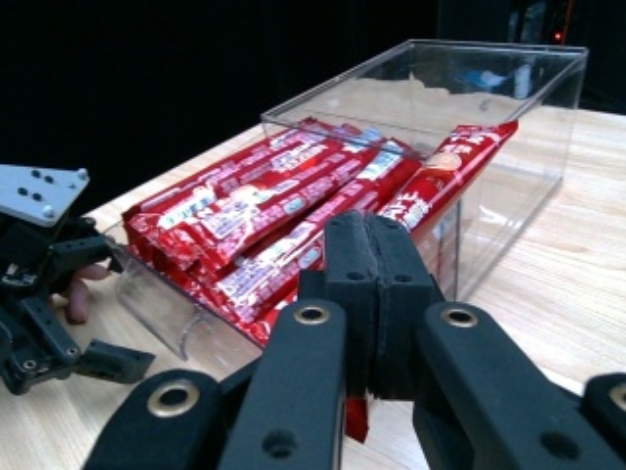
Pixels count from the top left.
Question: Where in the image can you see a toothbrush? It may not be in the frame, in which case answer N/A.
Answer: N/A

Question: Depth of the red bar at (445, 181) from the viewer (mm)? It may not be in the frame, in which case answer N/A.
Answer: 163

